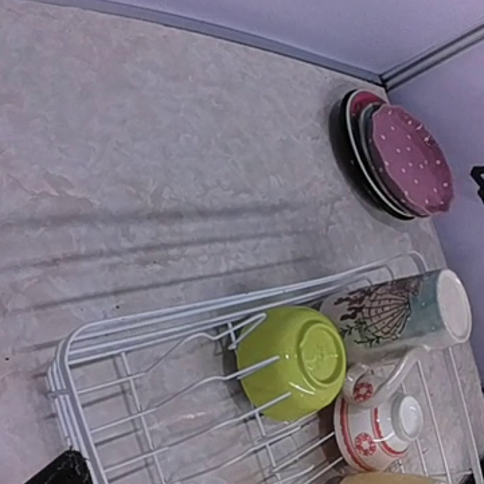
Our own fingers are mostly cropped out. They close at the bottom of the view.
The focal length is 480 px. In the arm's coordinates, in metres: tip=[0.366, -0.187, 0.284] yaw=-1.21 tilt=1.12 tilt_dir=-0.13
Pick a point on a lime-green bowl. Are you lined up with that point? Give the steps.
Lime-green bowl: at (308, 370)
Spot straight below the gripper: (15, 448)
Offset right in the picture ≈ 0.216 m
Offset up in the picture ≈ 0.082 m
Picture right, in the arm's axes = (cos(yaw), sin(yaw)) = (cos(-1.21), sin(-1.21)) = (0.353, -0.936)
Picture up, in the arm's axes = (-sin(yaw), cos(yaw)) = (0.936, 0.353)
Move = offset right * picture right + offset up * picture up = 0.216 * (0.353, -0.936) + 0.082 * (0.936, 0.353) = (0.153, -0.173) m
Target = tip + move = (0.366, -0.187) + (0.153, -0.173) = (0.519, -0.360) m
Length of the move = sqrt(0.153^2 + (-0.173)^2) = 0.231 m
Lined up (within 0.02 m)? 0.231 >= 0.02, so no
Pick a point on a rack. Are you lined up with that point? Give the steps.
Rack: at (203, 483)
Spot straight below the gripper: (15, 448)
Offset right in the picture ≈ 0.162 m
Offset up in the picture ≈ -0.016 m
Picture right, in the arm's axes = (cos(yaw), sin(yaw)) = (cos(-1.21), sin(-1.21)) = (0.353, -0.936)
Picture up, in the arm's axes = (-sin(yaw), cos(yaw)) = (0.936, 0.353)
Move = offset right * picture right + offset up * picture up = 0.162 * (0.353, -0.936) + (-0.016) * (0.936, 0.353) = (0.042, -0.157) m
Target = tip + move = (0.366, -0.187) + (0.042, -0.157) = (0.408, -0.344) m
Length of the move = sqrt(0.042^2 + (-0.157)^2) = 0.163 m
Lined up (within 0.02 m)? 0.163 >= 0.02, so no
